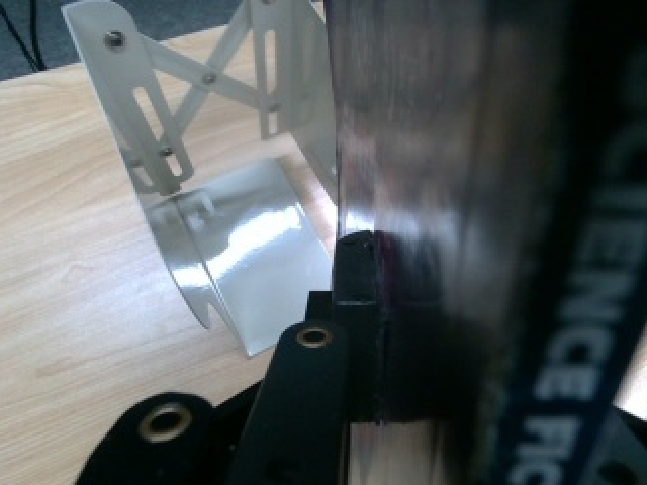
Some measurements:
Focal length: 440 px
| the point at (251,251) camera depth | 12.9 inches. |
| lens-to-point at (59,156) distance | 13.5 inches. |
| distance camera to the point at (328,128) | 11.1 inches. |
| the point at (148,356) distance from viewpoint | 11.8 inches. |
